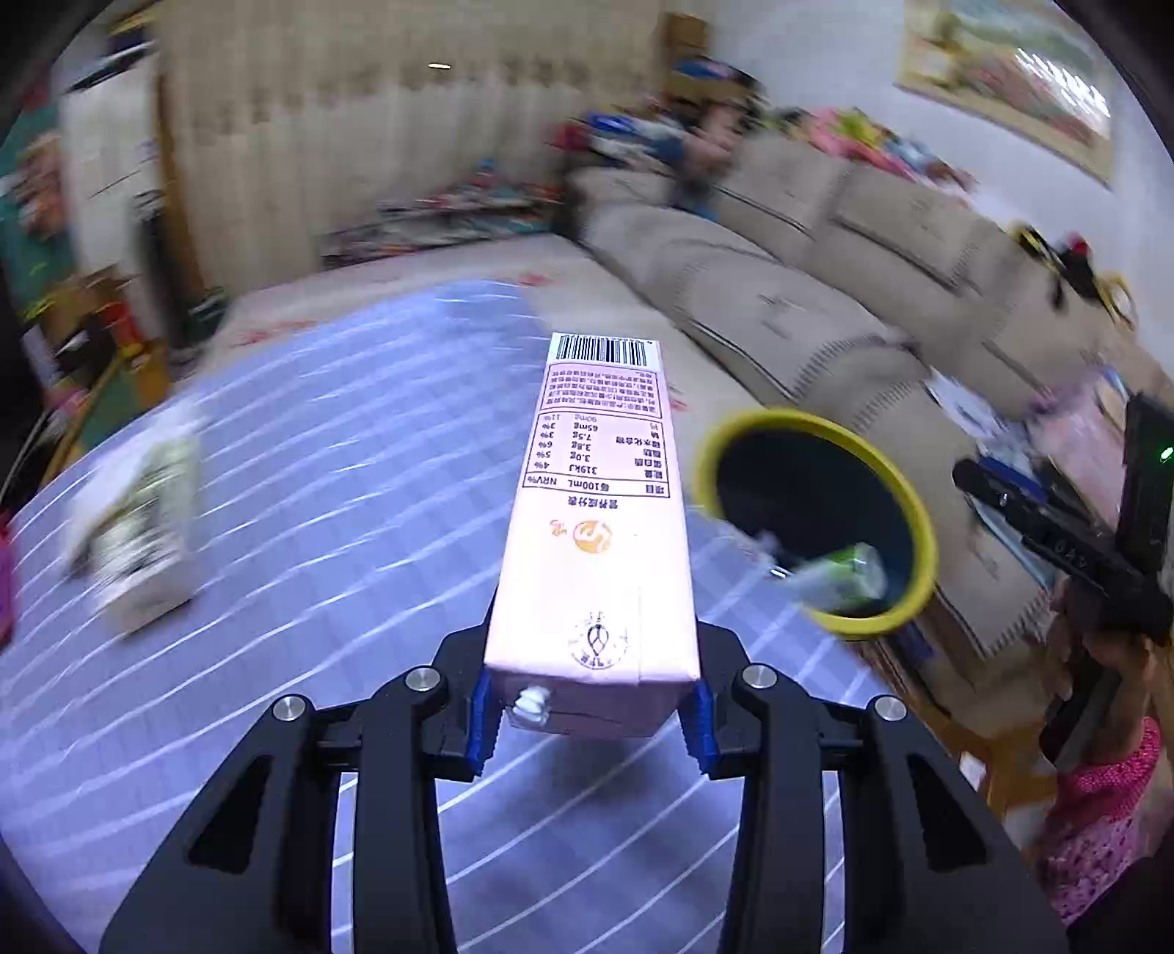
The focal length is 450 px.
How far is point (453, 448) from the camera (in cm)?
27.7
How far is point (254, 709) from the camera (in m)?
0.151
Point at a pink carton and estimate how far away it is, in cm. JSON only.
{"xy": [593, 630], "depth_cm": 8.2}
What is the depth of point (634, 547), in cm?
9.4
